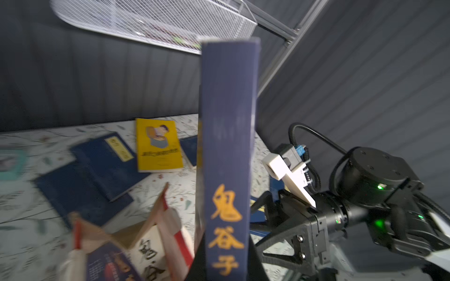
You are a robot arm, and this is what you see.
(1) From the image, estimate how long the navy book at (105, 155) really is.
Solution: Around 18.2 centimetres, longest side.
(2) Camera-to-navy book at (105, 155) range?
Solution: 46.6 centimetres.
